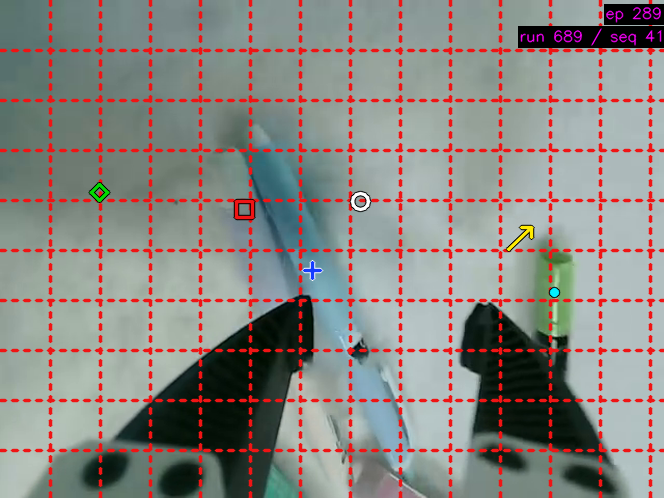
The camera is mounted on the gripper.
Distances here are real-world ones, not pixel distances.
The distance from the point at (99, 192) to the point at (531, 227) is 5.2 inches.
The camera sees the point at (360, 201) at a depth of 5.6 inches.
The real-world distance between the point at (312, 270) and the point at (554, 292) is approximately 3.1 inches.
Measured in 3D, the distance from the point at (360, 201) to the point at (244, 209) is 1.4 inches.
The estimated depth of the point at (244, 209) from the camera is 5.7 inches.
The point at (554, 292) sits 5.9 inches from the camera.
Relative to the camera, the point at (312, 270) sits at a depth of 6.0 inches.
